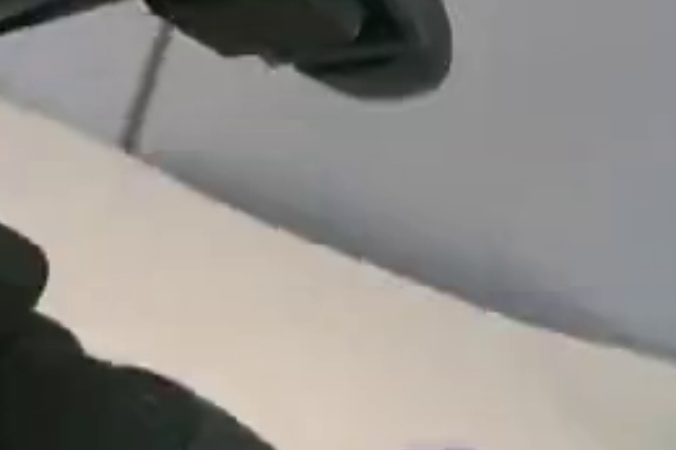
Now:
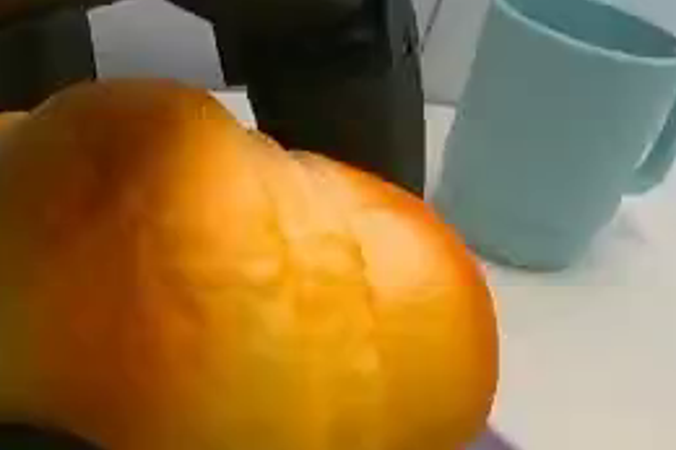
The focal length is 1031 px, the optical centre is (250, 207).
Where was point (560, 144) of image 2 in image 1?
out of view
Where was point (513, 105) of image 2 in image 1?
out of view
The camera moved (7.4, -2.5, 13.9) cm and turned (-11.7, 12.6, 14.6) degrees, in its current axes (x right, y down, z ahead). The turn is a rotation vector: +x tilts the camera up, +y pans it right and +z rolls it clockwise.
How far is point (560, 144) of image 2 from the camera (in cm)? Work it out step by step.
Match in image 1: out of view, so can't triangulate
Depth: about 38.4 cm
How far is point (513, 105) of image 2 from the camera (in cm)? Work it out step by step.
Match in image 1: out of view, so can't triangulate
Depth: about 38.5 cm
